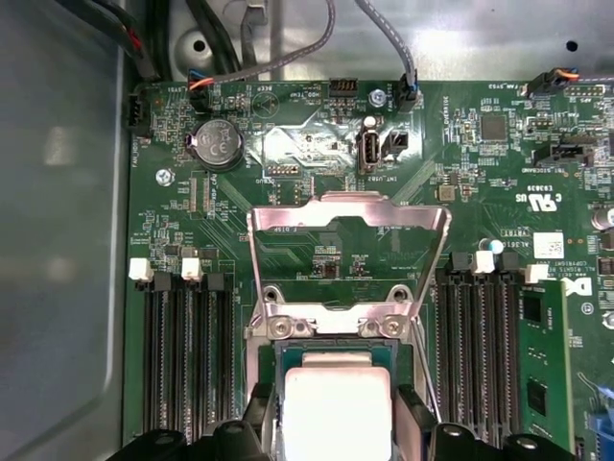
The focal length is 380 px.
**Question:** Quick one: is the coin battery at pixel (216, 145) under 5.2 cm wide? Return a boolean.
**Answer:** true

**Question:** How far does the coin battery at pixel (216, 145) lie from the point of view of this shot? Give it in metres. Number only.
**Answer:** 0.164

